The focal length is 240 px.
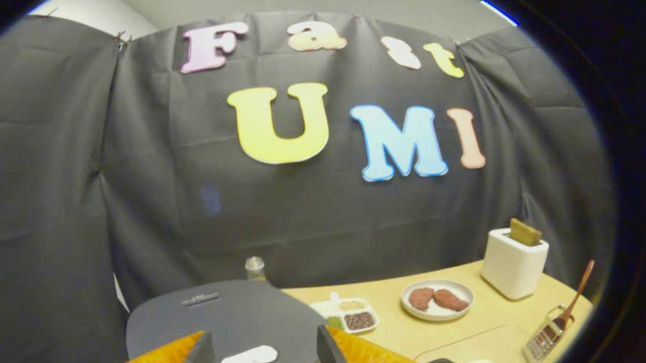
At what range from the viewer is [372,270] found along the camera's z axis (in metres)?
0.80

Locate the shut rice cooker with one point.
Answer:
(229, 348)

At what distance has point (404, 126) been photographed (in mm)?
882

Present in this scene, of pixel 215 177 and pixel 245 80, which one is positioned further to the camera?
pixel 245 80

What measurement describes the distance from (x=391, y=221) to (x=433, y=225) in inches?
7.87

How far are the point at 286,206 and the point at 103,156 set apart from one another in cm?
78.6

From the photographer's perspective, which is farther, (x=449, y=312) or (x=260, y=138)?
(x=260, y=138)

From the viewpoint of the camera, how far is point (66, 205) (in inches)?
16.22

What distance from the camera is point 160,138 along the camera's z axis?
704 mm

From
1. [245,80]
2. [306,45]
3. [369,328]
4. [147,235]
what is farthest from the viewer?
[306,45]

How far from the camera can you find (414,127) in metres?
0.89

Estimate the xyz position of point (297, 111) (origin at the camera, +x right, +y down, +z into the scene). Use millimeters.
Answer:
(-79, -291, 814)

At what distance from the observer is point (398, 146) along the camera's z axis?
0.86 m

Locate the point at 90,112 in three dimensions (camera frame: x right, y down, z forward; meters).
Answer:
(-0.889, -0.391, 0.562)

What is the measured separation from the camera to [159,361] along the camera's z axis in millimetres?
63

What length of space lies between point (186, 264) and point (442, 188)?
3.436 feet

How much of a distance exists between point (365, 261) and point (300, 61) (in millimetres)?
918

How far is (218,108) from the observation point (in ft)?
2.50
